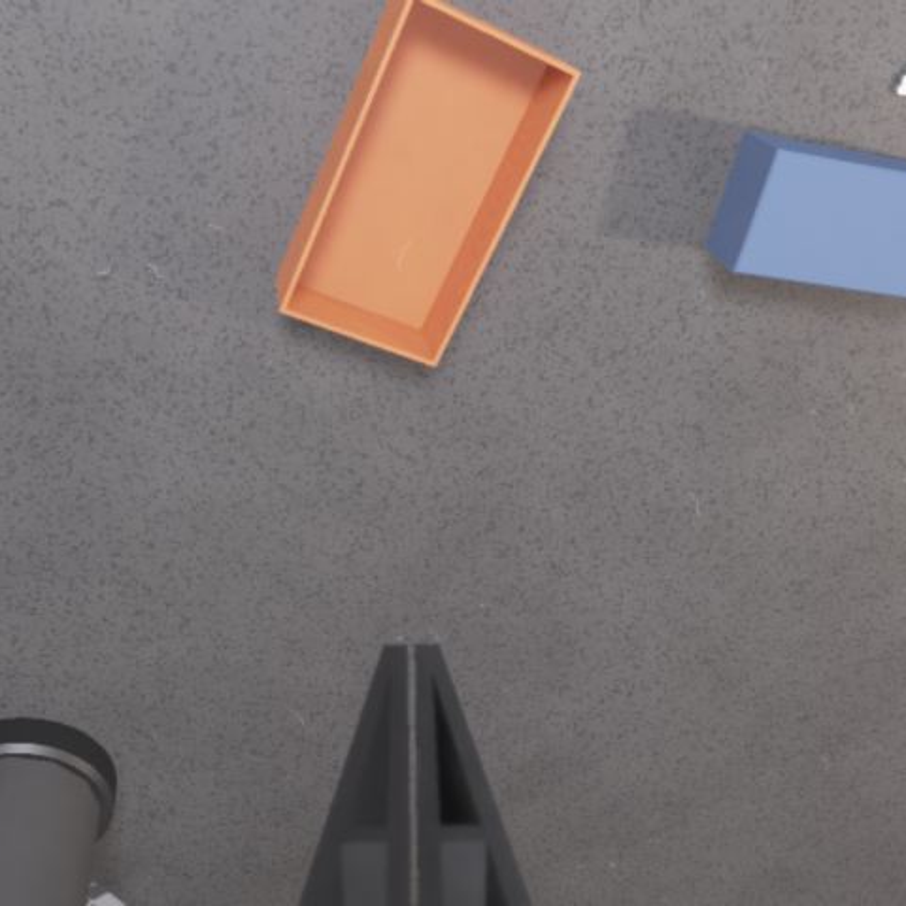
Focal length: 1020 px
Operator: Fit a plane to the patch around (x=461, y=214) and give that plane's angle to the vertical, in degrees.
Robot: Approximately 89°
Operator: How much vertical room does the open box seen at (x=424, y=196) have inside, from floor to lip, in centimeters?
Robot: Approximately 3.1 centimetres
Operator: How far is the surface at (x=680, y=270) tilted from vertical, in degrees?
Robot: Approximately 90°
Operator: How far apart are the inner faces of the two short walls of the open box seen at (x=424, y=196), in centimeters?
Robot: Approximately 11.6 centimetres
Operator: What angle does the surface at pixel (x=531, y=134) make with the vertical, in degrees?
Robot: Approximately 0°
